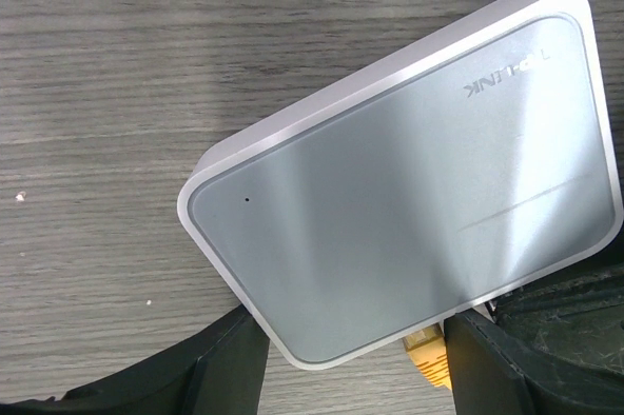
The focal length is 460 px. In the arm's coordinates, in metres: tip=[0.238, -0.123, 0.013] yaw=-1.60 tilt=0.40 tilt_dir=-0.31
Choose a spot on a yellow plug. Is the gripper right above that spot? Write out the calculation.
Yellow plug: at (424, 342)
Going straight down, the gripper lands at: (353, 309)
Offset right in the image ≈ 0.022 m
Offset up in the image ≈ -0.009 m
Image right, in the arm's axes = (cos(yaw), sin(yaw)) = (cos(-1.60), sin(-1.60)) = (-0.029, -1.000)
Image up, in the arm's axes = (-sin(yaw), cos(yaw)) = (1.000, -0.029)
Move = offset right × image right + offset up × image up = 0.022 × (-0.029, -1.000) + (-0.009) × (1.000, -0.029) = (-0.010, -0.022) m
Goal = tip + move = (0.238, -0.123) + (-0.010, -0.022) = (0.228, -0.145) m
Length of the move = √((-0.010)² + (-0.022)²) = 0.024 m
Lined up (within 0.02 m)? 0.024 ≥ 0.02, so no
